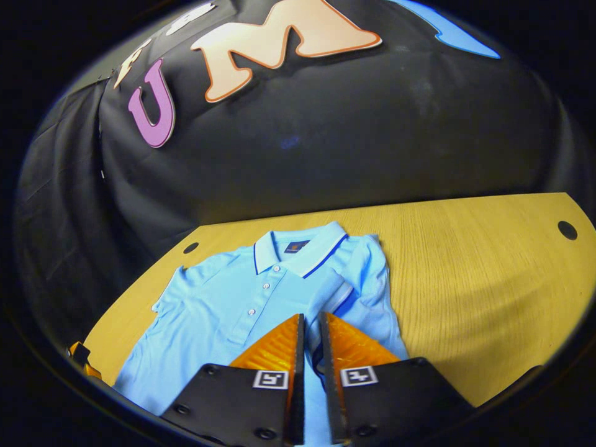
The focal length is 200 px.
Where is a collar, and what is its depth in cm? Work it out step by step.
Location: (325, 236)
Endpoints: (254, 259), (336, 246)
Size in the image = sqrt((336 - 254)^2 + (259 - 246)^2) = 83 px
True size ≈ 13.7 cm
Distance = focal length * true size / size in the image = 200 * 13.7 / 83 = 33.0 cm
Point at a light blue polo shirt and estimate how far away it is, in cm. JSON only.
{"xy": [311, 270], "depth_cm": 27.0}
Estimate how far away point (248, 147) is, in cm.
36.3
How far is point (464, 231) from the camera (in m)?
0.23
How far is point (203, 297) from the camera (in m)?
0.28
